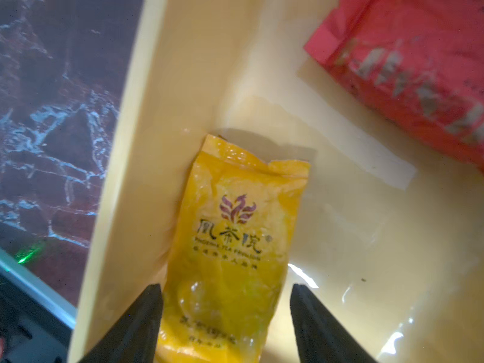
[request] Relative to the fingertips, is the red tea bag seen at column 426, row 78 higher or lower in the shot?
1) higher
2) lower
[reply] 1
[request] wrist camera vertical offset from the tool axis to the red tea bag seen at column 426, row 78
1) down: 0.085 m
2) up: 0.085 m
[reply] 2
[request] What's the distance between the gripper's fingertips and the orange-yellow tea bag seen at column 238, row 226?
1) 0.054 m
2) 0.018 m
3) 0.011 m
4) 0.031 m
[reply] 4
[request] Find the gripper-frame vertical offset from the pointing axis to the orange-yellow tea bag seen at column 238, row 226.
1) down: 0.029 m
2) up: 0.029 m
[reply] 2
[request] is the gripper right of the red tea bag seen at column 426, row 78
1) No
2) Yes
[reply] 1
